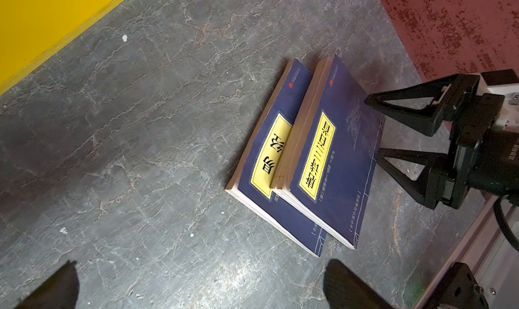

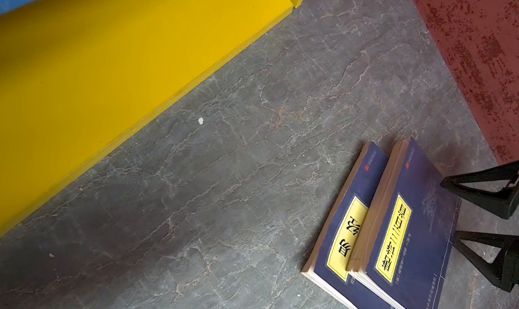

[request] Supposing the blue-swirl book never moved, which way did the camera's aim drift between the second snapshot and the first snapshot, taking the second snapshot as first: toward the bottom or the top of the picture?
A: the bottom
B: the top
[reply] A
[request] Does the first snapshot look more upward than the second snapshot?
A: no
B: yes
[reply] A
